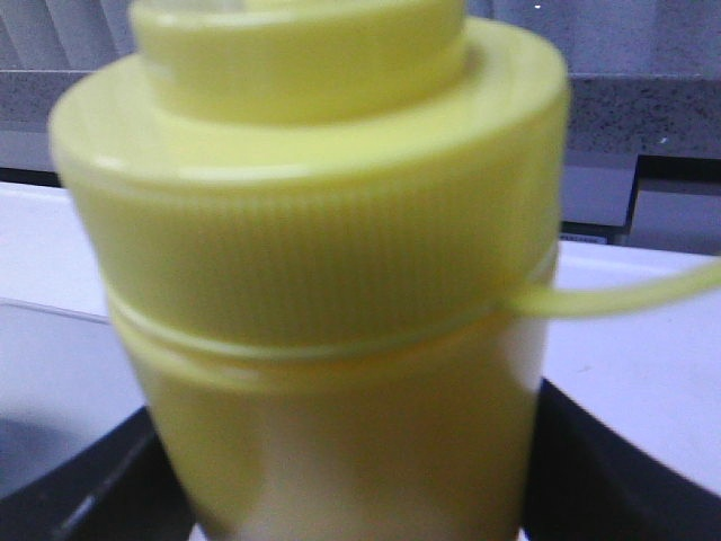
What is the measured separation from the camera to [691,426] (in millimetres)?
212

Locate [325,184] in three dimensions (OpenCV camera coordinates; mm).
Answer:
(-3, -7, 51)

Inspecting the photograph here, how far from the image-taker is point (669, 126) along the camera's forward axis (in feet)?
0.87

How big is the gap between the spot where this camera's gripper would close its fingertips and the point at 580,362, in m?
0.16

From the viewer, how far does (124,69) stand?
8.2cm

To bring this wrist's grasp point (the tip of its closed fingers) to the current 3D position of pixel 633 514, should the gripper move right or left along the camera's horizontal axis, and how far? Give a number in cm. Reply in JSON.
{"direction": "right", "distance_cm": 3.2}

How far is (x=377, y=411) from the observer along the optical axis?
6.4 centimetres

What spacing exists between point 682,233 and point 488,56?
26.4 cm

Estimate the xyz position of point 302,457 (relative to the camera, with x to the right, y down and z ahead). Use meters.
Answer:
(-0.006, 0.024, 0.066)

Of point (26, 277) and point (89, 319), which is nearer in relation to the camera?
point (89, 319)

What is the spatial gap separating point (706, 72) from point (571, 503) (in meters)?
0.24

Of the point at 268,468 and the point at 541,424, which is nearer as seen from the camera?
the point at 268,468

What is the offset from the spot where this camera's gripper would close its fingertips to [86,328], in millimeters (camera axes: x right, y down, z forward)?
(-124, 0, 133)

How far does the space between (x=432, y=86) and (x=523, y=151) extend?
0.02m

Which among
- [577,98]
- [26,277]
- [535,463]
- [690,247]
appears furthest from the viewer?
[26,277]

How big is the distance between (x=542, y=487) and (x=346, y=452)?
0.173 feet

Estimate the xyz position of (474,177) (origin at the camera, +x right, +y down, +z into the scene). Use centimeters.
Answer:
(1.3, -0.9, 6.1)

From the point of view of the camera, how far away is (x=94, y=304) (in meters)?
0.33

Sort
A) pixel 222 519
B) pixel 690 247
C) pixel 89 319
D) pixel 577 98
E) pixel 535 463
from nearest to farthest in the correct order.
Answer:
pixel 222 519 → pixel 535 463 → pixel 89 319 → pixel 577 98 → pixel 690 247

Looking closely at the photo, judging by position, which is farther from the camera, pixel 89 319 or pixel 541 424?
pixel 89 319

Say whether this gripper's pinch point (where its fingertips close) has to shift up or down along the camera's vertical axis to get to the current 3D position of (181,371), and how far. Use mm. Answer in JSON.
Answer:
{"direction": "up", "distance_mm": 19}

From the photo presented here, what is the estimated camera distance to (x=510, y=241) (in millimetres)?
75

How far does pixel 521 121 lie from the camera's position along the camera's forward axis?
0.08 m

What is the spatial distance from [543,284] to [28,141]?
465mm

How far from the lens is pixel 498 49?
13.2 cm

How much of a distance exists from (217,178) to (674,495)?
6.7cm

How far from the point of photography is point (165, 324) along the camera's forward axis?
0.06 metres
